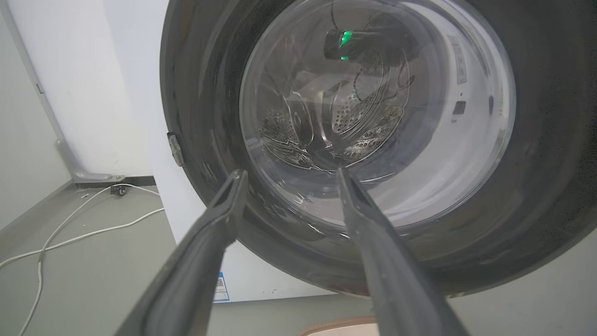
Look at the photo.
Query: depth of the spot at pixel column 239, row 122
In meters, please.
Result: 0.342 meters
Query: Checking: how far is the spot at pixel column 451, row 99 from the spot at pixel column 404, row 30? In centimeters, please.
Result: 13.8 centimeters
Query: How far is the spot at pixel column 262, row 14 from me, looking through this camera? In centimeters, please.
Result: 27.4 centimeters
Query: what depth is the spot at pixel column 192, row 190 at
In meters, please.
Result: 0.386 meters
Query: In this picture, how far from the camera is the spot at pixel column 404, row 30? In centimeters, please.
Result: 32.1 centimeters
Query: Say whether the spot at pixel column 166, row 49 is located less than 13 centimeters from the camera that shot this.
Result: no
